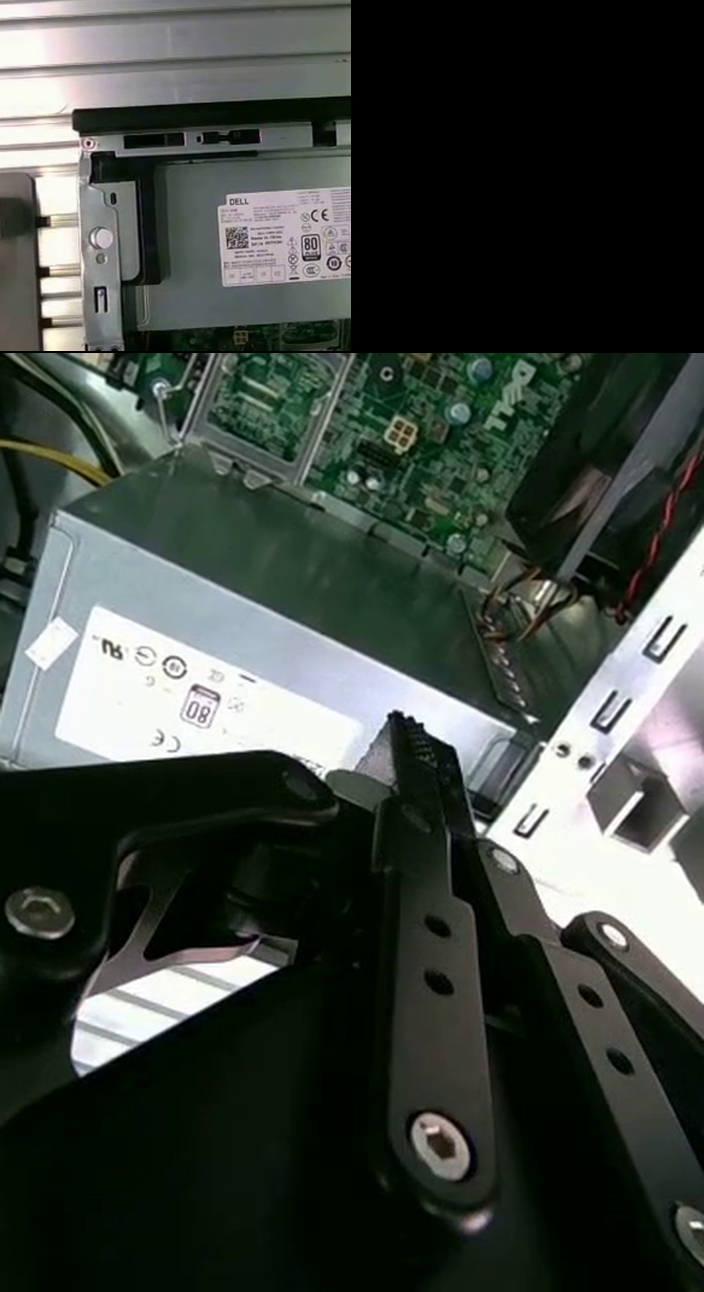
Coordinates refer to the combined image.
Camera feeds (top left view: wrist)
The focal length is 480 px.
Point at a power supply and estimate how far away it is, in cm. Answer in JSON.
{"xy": [271, 251], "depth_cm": 22.2}
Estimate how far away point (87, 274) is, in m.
0.207
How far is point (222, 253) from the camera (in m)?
0.221
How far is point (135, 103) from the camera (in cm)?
38.2
